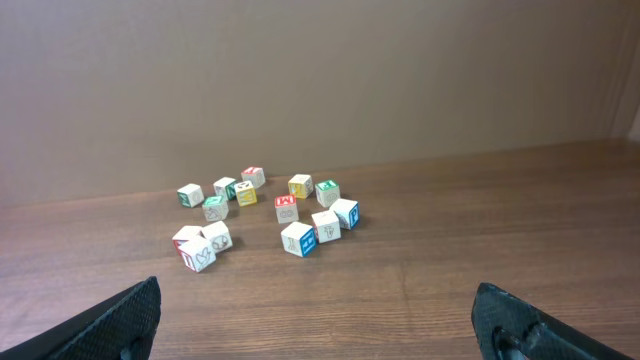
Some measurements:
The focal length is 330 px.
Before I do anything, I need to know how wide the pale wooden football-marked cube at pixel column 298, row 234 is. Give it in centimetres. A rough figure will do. 4
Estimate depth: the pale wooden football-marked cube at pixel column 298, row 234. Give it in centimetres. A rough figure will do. 40
